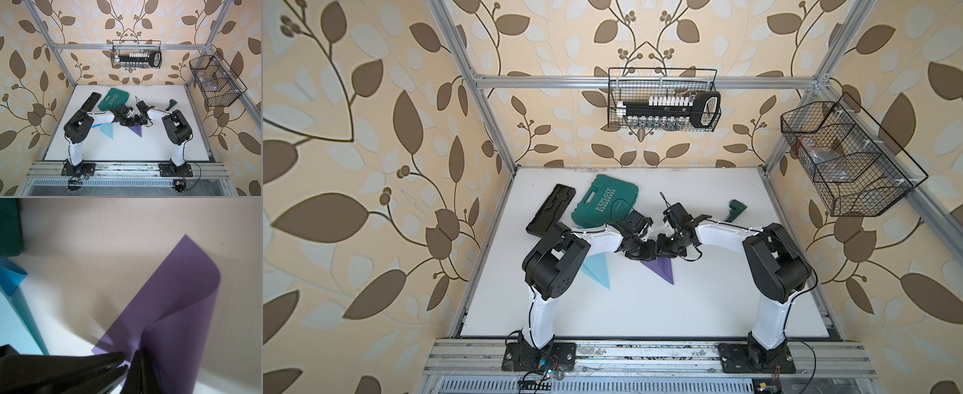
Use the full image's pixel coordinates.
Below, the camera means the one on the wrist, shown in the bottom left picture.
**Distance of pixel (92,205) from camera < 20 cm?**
yes

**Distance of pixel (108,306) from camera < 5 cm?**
no

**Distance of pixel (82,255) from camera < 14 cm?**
yes

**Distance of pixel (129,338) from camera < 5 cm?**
no

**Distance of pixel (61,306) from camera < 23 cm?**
yes

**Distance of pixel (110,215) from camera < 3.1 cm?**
no

